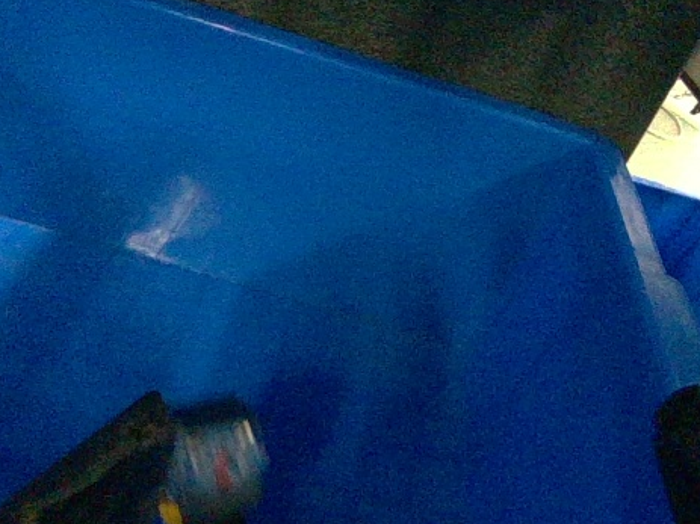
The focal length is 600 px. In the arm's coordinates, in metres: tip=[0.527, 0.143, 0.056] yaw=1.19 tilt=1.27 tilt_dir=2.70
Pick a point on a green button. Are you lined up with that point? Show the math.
Green button: pixel (212, 508)
Where the gripper would land, going straight down: below the picture
Offset right in the picture ≈ -0.037 m
Offset up in the picture ≈ 0.037 m
Picture right, in the arm's axes = (cos(yaw), sin(yaw)) = (cos(1.19), sin(1.19)) = (0.372, 0.928)
Picture up, in the arm's axes = (-sin(yaw), cos(yaw)) = (-0.928, 0.372)
Move = offset right × picture right + offset up × picture up = -0.037 × (0.372, 0.928) + 0.037 × (-0.928, 0.372) = (-0.048, -0.021) m
New position = tip + move = (0.527, 0.143) + (-0.048, -0.021) = (0.479, 0.122) m
Length of the move = √((-0.048)² + (-0.021)²) = 0.052 m
Lined up (within 0.02 m)? 0.052 ≥ 0.02, so no
